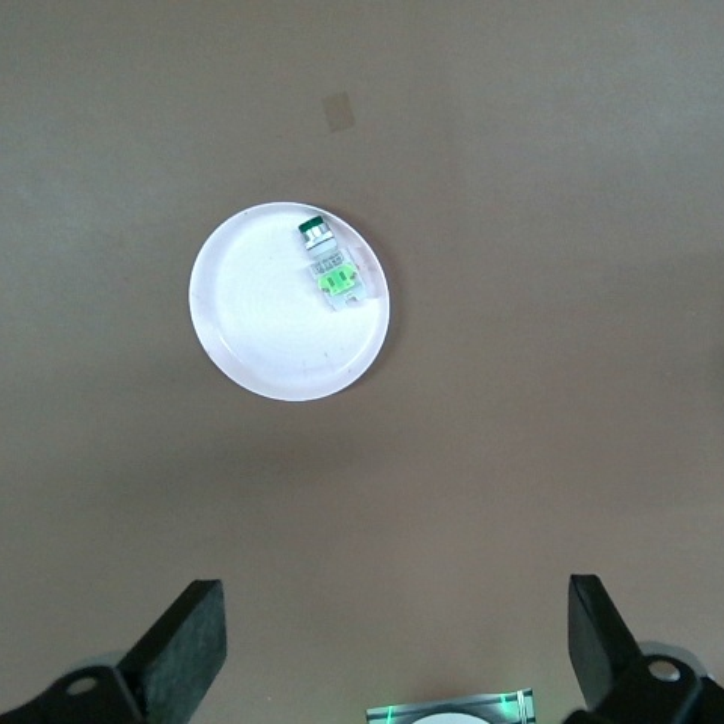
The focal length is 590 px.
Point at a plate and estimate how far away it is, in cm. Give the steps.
Position in the image: (270, 331)
Endpoints: (189, 301), (388, 301)
Span in pixels = 388 - 189 = 199 px
Physical span ~ 18.5 cm
Depth = focal length * physical span / span in pixels = 590 * 18.5 / 199 = 54.8 cm
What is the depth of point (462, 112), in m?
0.515
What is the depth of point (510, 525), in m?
0.617
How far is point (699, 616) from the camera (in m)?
0.647
